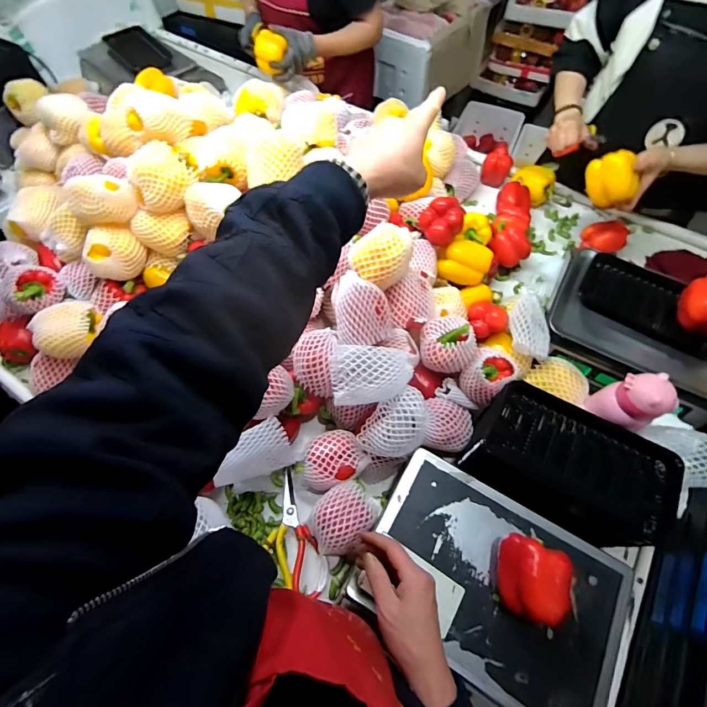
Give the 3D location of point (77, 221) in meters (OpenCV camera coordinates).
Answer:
(-0.521, -0.250, 0.688)

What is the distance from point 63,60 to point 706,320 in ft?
5.953

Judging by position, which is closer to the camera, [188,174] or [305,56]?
[188,174]

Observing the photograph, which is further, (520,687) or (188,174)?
(188,174)

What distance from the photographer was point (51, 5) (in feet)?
3.490

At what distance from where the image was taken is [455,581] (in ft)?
1.615

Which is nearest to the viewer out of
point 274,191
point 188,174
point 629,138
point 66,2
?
point 274,191

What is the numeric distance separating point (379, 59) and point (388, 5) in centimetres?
19.4

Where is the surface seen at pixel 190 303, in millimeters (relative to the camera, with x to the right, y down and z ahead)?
(-101, -31, 227)

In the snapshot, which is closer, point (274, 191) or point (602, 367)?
point (274, 191)

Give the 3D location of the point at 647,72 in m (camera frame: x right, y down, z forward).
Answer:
(0.577, -0.551, 0.714)

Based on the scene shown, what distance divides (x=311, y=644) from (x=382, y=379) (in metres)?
0.318

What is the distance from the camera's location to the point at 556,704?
43.9 cm

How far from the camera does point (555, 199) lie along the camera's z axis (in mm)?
974

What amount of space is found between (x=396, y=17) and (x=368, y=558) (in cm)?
183.9

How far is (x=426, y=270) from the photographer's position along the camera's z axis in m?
0.697

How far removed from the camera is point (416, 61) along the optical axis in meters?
1.435

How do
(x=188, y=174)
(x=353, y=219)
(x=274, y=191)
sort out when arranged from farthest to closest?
1. (x=188, y=174)
2. (x=353, y=219)
3. (x=274, y=191)

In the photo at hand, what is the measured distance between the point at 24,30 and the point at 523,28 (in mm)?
2266

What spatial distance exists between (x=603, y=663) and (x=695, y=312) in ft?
1.816

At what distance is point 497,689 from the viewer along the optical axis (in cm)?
44.6

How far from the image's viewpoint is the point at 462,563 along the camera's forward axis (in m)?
0.502

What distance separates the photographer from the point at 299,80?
1.124 metres
